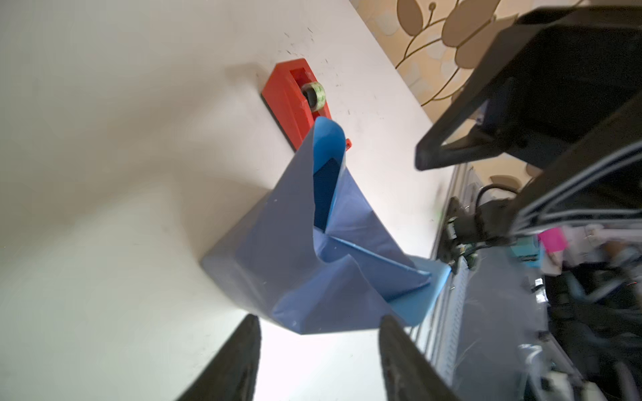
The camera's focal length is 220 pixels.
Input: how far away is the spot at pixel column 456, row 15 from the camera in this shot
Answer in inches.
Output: 22.0 inches
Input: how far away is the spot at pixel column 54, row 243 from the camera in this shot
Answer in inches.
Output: 7.7 inches
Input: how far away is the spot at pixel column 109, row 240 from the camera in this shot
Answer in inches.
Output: 8.5 inches
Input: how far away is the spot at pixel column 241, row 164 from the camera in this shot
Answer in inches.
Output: 12.2 inches
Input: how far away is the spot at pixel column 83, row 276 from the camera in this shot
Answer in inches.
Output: 7.9 inches
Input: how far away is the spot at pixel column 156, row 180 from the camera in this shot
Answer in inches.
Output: 9.8 inches
